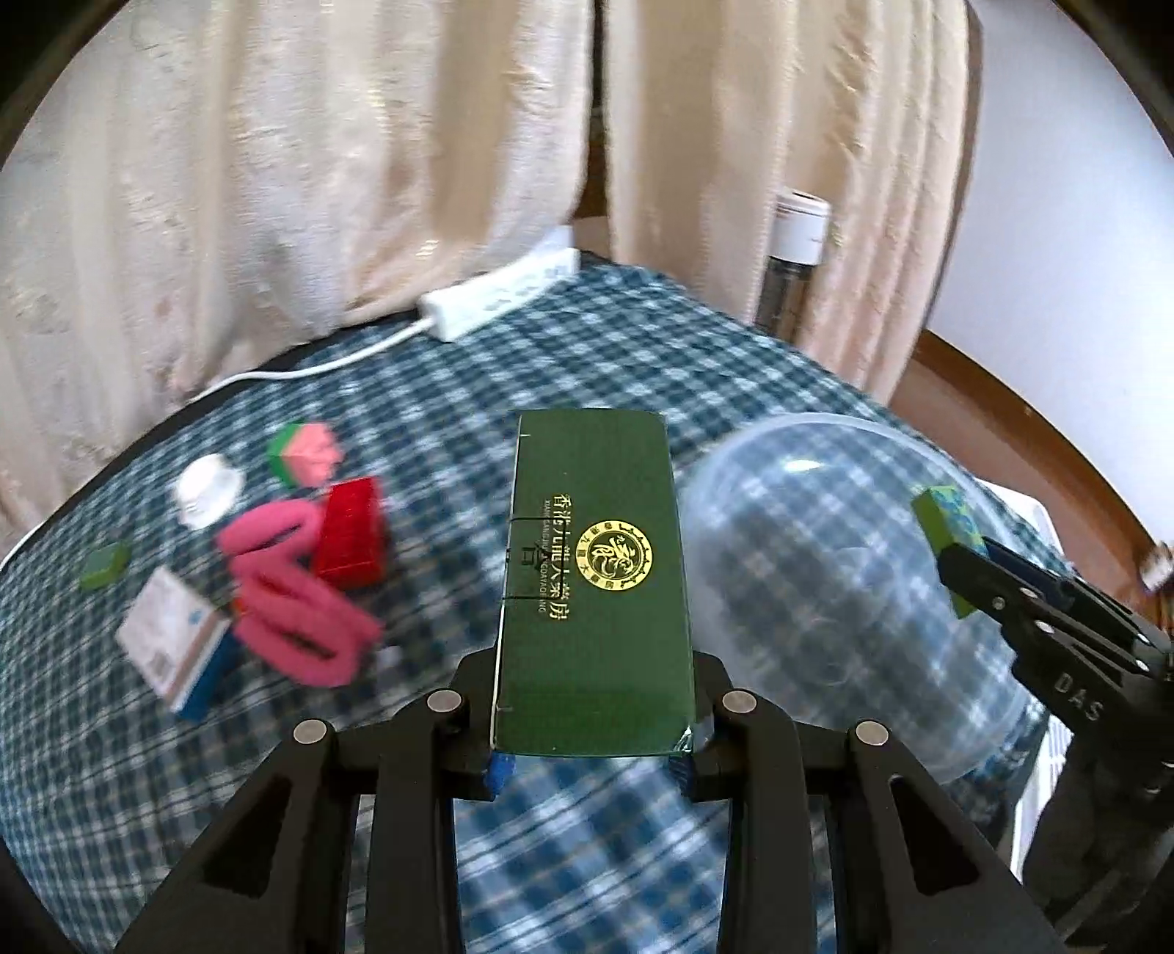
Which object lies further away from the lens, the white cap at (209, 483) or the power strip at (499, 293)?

the power strip

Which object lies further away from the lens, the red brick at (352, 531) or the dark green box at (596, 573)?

the red brick

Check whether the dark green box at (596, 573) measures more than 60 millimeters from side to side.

no

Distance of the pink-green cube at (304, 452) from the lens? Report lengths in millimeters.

about 251 millimeters

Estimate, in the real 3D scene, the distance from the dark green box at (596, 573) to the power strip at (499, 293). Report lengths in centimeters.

about 39.8 centimeters

